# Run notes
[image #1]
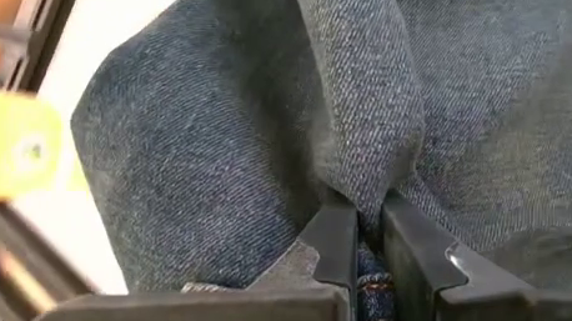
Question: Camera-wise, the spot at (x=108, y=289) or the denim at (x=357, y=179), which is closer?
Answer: The denim at (x=357, y=179)

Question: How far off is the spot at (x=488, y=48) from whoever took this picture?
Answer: 13.2 cm

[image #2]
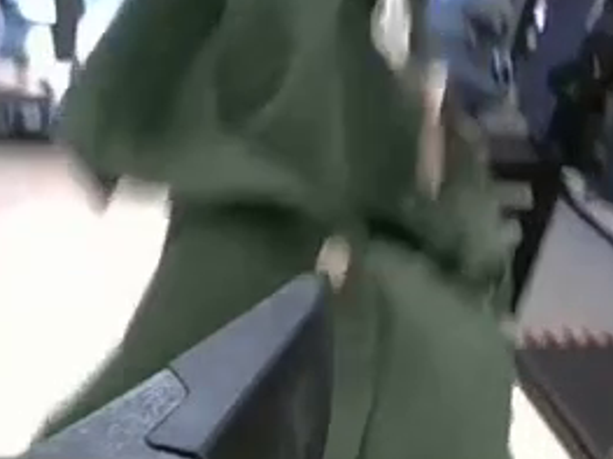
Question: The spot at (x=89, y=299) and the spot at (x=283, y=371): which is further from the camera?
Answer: The spot at (x=89, y=299)

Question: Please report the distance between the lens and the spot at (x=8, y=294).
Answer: 45.6 cm

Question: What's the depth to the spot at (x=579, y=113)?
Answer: 73.3 cm

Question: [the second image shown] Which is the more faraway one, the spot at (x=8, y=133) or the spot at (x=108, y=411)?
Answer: The spot at (x=8, y=133)

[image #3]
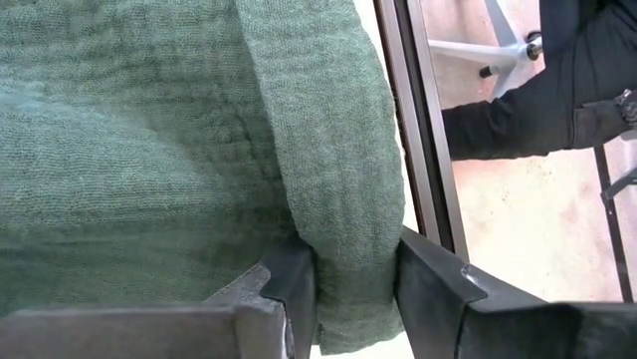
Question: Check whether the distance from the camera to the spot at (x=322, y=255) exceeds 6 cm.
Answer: Yes

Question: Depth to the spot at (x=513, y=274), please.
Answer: 110.8 cm

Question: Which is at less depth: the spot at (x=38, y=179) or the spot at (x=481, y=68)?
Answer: The spot at (x=38, y=179)

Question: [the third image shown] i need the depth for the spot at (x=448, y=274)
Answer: 6.8 cm

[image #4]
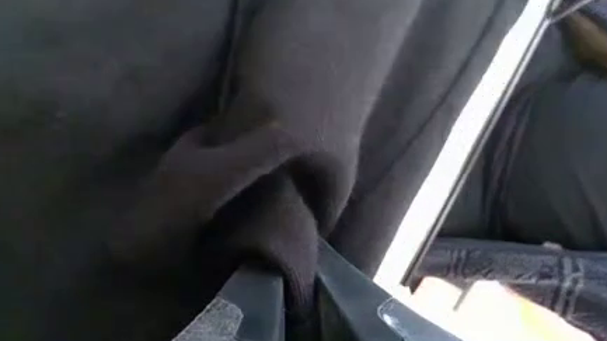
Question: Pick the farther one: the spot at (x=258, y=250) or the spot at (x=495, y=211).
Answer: The spot at (x=495, y=211)

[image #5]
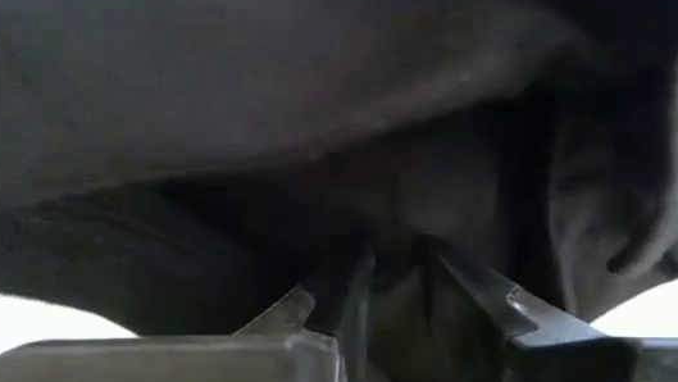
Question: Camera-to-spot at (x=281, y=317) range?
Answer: 6.4 cm

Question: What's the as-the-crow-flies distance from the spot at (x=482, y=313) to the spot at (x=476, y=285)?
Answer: 0.9 cm

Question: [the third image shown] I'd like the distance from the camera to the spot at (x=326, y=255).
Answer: 8.4 cm

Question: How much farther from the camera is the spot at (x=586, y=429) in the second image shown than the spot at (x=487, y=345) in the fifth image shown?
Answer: 35.6 cm

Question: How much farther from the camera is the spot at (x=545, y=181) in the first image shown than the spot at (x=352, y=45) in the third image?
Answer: 4.5 cm

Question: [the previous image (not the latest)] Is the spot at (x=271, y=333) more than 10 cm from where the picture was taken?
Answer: No

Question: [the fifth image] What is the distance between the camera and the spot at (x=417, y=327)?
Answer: 10.8 cm

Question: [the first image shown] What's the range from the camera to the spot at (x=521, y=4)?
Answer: 14.4 cm

